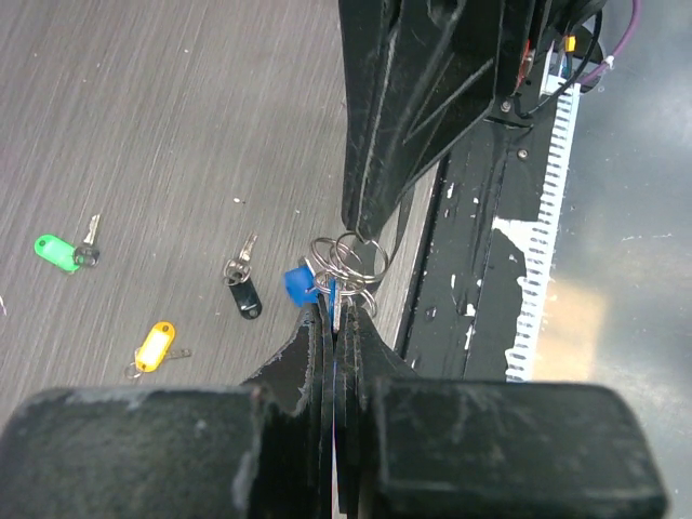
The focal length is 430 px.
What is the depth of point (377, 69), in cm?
13.4
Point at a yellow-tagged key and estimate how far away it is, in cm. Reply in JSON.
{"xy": [149, 356], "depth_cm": 39.3}
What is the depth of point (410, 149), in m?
0.152
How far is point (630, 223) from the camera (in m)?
0.447
